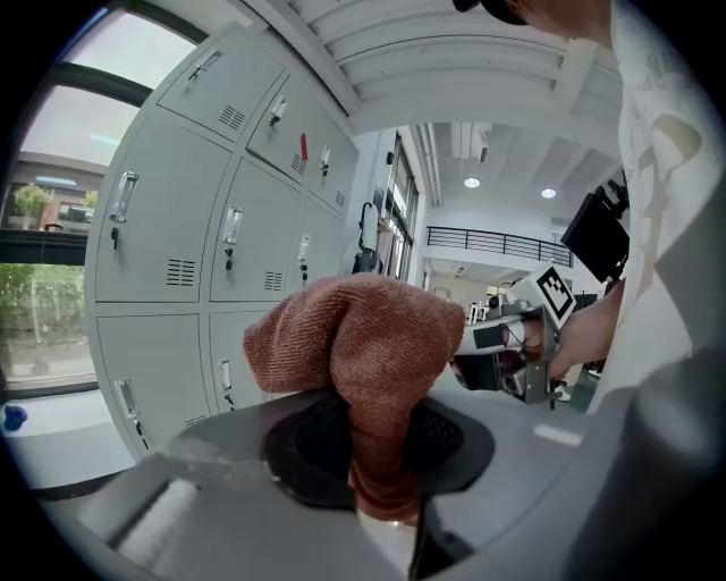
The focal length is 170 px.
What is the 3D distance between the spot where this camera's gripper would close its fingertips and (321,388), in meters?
0.046

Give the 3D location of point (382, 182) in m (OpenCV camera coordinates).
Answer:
(0.218, -1.557, 2.136)

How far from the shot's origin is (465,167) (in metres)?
4.009

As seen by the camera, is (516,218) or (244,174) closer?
(244,174)

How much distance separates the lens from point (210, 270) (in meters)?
0.355

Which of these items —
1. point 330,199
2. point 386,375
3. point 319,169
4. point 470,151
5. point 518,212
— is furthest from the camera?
point 518,212

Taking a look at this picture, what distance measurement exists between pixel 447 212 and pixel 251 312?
6.453 meters

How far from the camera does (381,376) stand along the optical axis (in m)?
0.062

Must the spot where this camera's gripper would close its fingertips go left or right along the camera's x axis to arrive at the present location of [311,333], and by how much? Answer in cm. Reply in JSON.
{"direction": "left", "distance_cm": 3.2}

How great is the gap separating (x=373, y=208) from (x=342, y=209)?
0.778 metres

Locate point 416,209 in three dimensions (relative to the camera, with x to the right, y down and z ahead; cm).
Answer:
(156.6, -266.2, 497.2)

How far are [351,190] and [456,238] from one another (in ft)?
18.529

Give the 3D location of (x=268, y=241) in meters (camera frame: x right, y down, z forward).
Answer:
(-0.323, -0.172, 0.501)

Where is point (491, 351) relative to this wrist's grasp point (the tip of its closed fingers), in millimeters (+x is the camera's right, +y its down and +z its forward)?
(115, 4, 32)

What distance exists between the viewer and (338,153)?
0.696m

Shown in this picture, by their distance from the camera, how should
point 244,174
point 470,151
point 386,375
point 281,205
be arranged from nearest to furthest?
1. point 386,375
2. point 244,174
3. point 281,205
4. point 470,151

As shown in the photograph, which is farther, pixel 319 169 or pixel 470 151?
pixel 470 151

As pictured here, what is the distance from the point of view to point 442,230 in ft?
17.997

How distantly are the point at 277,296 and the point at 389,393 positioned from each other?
24.02 inches

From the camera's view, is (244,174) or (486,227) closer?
(244,174)

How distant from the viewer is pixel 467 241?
204.87 inches

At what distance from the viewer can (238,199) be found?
1.245ft

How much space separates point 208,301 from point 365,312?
515 mm

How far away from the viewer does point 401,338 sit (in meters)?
0.064

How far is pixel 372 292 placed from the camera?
6.8 centimetres

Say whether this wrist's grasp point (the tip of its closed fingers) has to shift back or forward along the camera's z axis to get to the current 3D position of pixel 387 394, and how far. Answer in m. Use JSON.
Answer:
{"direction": "back", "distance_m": 0.048}

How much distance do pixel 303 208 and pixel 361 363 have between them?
27.24 inches
